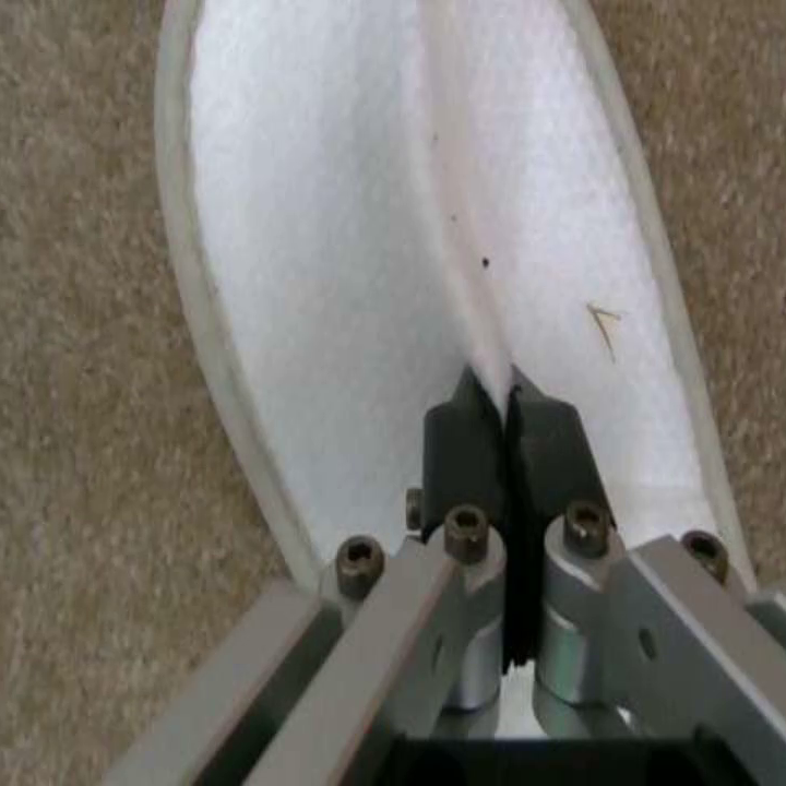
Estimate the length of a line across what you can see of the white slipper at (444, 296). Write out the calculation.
Physical size: about 12.5 cm
Edges: (200, 358), (666, 241)
Size in the image = sqrt((666 - 200)^2 + (358 - 241)^2) = 480 px
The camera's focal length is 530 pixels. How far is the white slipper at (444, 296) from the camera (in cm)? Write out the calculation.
Distance from the camera = focal length * physical size / size in the image = 530 * 12.5 / 480 = 13.8 cm
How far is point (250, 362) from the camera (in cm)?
13.9
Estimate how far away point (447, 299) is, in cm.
13.4
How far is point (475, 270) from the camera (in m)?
0.136
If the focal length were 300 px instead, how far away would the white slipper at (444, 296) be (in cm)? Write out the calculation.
Distance from the camera = focal length * physical size / size in the image = 300 * 12.5 / 480 = 7.8 cm
